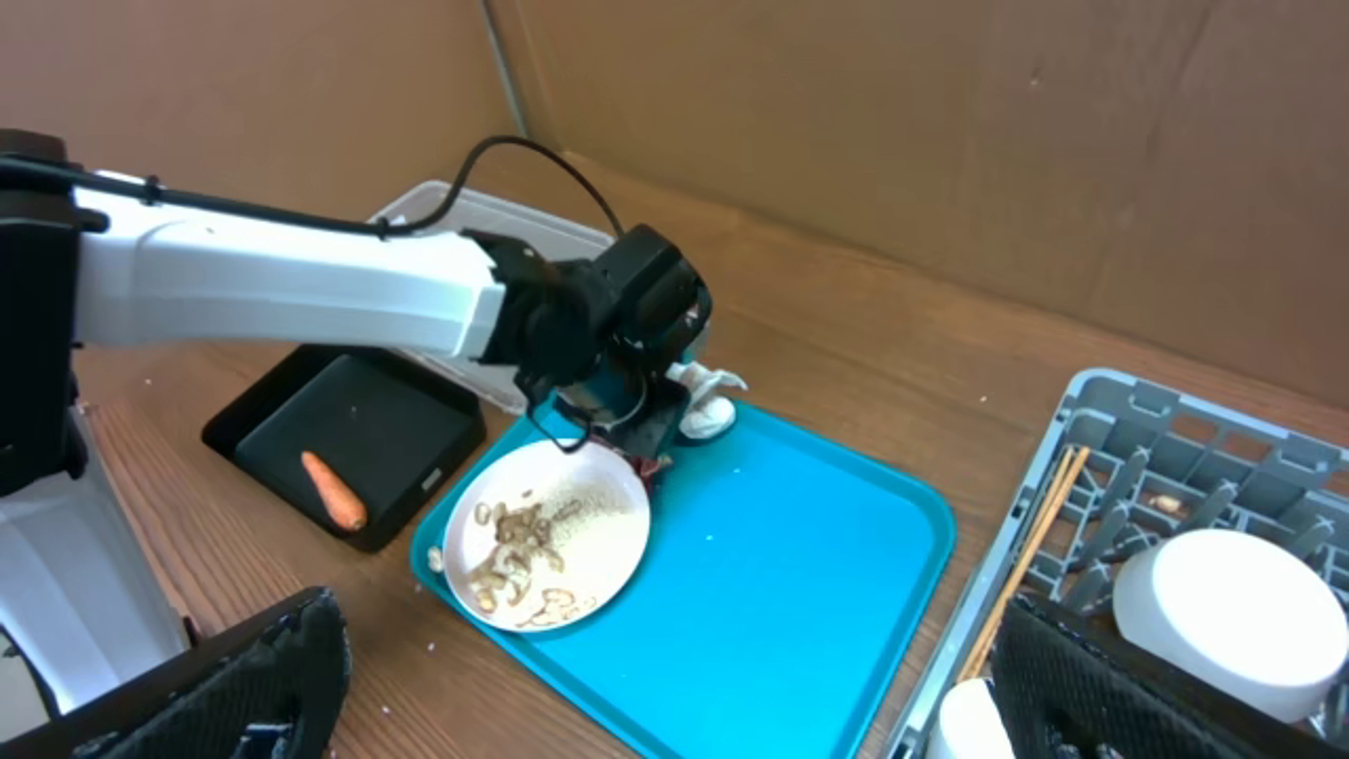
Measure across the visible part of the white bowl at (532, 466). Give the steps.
Actual size ≈ 18.5 cm
Edge pixels: (448, 529), (646, 545)
Apparent size = √((646 − 448)² + (545 − 529)²) = 199 px
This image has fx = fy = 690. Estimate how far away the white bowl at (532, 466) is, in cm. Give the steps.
Depth = focal length × actual size ÷ apparent size = 690 × 18.5 ÷ 199 = 64.1 cm
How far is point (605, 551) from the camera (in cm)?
59.1
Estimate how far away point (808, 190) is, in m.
0.81
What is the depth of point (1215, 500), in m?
0.52
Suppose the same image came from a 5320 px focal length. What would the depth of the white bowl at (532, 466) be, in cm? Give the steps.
Depth = focal length × actual size ÷ apparent size = 5320 × 18.5 ÷ 199 = 494.6 cm
